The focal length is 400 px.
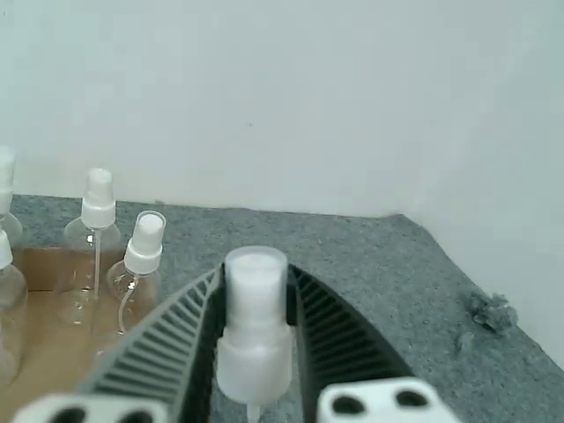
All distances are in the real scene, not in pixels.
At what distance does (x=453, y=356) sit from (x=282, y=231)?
270 millimetres

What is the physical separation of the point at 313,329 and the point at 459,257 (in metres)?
0.649

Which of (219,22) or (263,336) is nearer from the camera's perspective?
(263,336)

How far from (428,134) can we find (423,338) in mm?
324

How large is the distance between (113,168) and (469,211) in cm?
55.0

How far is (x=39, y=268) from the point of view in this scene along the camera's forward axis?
366mm

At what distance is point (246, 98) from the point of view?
1.661ft

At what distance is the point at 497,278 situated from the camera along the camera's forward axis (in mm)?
623

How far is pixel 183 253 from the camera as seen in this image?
1.597ft

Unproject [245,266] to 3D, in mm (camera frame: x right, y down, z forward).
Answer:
(-12, 17, 126)

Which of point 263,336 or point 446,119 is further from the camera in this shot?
point 446,119

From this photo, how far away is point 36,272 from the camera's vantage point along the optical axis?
1.205 feet

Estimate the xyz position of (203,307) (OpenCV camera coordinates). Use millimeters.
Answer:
(-21, 25, 106)

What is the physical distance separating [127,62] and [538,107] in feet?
1.816

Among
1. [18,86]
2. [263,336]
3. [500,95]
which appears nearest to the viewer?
[263,336]

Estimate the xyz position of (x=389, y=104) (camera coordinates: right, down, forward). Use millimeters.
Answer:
(156, -159, 578)

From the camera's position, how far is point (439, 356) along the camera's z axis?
1.571 feet

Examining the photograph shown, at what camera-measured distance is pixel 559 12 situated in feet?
1.791

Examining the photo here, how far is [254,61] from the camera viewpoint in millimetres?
482

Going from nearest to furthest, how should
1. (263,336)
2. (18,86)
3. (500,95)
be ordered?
(263,336), (18,86), (500,95)

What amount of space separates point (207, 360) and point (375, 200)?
63.2 cm

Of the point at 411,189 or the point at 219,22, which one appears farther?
the point at 411,189

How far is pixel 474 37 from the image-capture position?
1.828 ft
